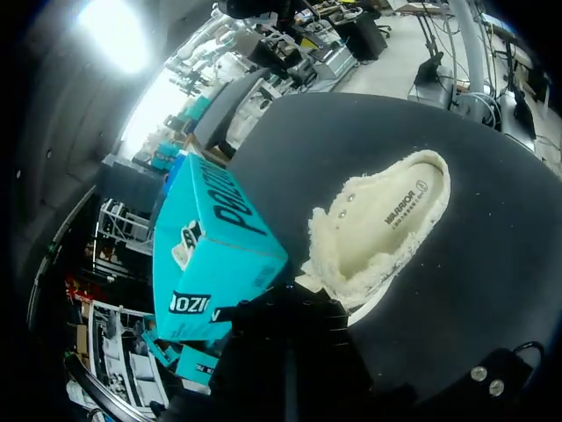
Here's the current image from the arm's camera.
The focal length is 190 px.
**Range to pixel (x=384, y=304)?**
Approx. 7.5 inches.

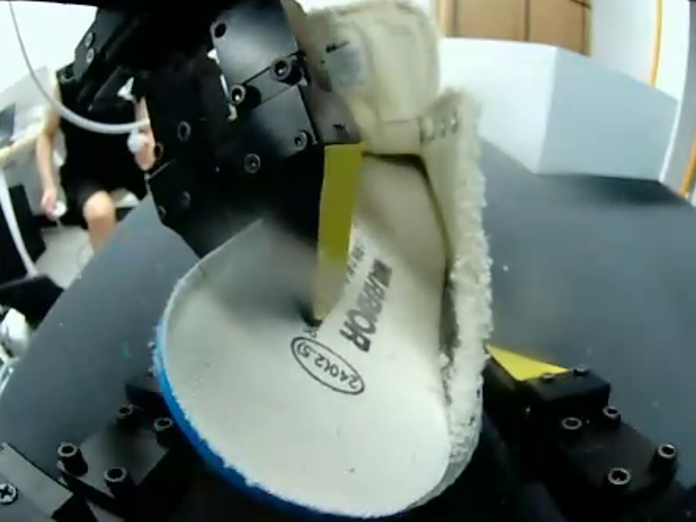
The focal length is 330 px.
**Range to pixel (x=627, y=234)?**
Approx. 8.4 inches.

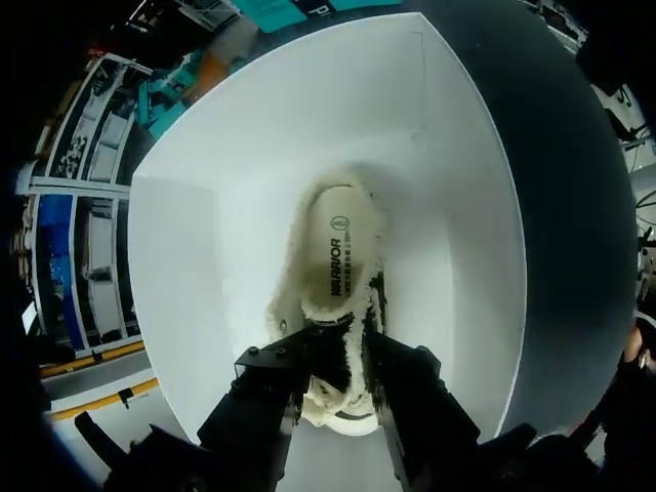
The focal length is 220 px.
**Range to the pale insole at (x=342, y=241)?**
Approx. 7.1 inches.

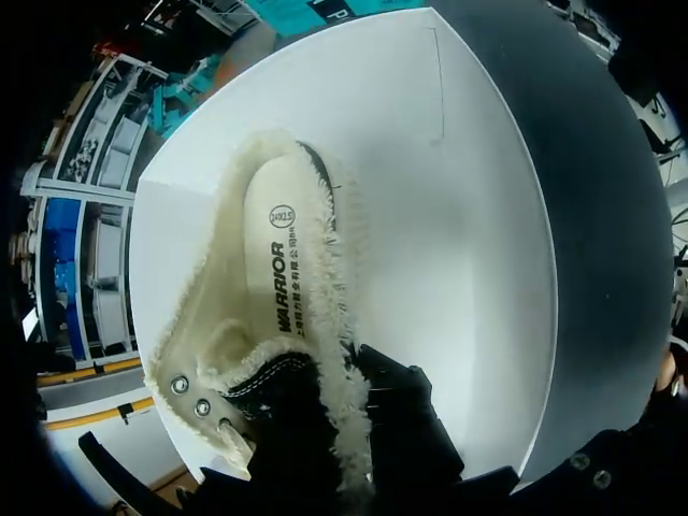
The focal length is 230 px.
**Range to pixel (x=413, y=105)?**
Approx. 5.3 inches.

